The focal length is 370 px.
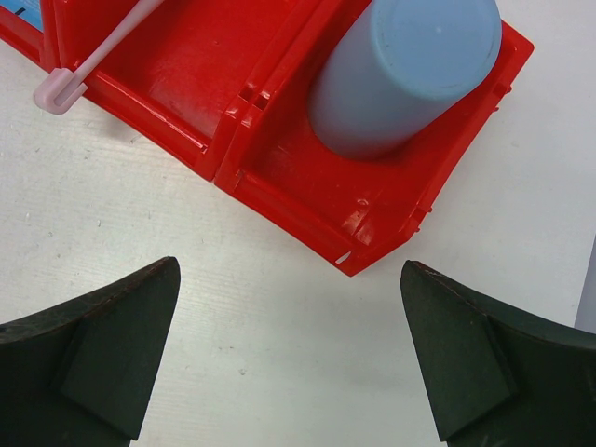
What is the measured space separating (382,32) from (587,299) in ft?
0.989

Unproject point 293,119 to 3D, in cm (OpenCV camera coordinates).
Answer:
(-0.2, -7.9, 28.2)

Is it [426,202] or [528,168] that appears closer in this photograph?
[426,202]

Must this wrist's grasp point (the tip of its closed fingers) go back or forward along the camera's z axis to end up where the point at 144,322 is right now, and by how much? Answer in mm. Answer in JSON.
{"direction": "back", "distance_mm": 35}

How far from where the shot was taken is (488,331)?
8.3 centimetres

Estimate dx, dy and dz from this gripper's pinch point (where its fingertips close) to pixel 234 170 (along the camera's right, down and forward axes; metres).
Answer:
(-0.037, -0.052, 0.086)

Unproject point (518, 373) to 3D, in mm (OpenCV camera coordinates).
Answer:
(44, 30, 72)

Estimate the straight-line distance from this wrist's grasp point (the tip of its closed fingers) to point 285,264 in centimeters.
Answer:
14.3

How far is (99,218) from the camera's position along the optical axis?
281 mm

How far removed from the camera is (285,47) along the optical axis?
0.206m

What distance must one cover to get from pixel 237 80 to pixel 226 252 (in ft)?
0.436

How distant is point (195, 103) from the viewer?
10.95 inches

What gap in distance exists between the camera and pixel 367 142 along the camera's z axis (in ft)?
0.780

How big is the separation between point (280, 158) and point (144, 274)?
0.180 m

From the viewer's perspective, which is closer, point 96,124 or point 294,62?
point 294,62

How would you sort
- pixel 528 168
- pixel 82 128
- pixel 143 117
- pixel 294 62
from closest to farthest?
pixel 294 62 → pixel 143 117 → pixel 82 128 → pixel 528 168

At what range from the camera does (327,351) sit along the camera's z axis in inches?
11.69

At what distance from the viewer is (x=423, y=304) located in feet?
0.409

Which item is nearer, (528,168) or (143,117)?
(143,117)

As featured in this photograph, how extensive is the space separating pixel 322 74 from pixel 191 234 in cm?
15.2

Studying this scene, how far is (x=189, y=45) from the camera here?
0.906 feet

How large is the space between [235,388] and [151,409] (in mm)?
69

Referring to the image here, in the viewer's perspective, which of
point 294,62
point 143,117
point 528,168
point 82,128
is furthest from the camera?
point 528,168

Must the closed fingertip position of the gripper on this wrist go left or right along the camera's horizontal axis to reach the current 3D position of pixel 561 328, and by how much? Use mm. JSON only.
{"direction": "right", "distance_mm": 62}

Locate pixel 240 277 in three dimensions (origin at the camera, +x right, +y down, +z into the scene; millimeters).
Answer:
(-44, 44, 290)

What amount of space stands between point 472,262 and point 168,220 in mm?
248

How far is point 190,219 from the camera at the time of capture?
28.5 centimetres
